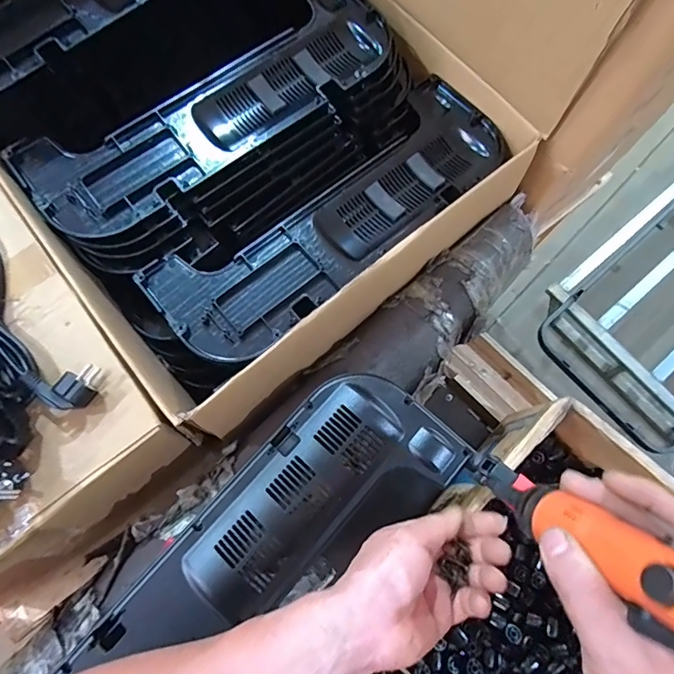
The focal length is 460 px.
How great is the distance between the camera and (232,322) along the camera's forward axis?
537 mm

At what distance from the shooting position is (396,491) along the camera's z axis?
0.497 m

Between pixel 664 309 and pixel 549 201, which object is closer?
pixel 549 201

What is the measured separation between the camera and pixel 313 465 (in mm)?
468

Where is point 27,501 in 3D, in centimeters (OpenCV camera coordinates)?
(-30.0, 16.0, 44.6)

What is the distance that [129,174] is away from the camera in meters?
0.543

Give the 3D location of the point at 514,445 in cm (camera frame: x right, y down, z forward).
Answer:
(21.2, 12.9, 54.9)

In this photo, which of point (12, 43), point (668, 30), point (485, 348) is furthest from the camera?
point (485, 348)

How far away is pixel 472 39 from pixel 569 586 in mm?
657

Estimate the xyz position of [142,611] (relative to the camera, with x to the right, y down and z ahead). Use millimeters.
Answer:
(-183, 259, 433)

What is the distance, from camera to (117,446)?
17.93 inches

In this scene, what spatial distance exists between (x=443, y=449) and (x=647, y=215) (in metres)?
1.460

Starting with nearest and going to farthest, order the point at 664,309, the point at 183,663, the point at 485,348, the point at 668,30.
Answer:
the point at 183,663
the point at 668,30
the point at 485,348
the point at 664,309

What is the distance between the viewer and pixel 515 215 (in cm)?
61.7

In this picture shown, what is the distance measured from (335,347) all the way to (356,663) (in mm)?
345

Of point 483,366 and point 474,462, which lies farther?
point 483,366

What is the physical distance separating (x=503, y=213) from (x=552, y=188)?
0.267 ft

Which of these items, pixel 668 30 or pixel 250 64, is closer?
pixel 668 30

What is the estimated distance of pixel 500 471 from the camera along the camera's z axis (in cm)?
46.1

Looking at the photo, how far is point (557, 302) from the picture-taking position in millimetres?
1416

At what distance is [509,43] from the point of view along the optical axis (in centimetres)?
61.4

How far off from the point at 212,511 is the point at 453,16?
679 mm

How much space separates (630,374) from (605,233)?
516mm
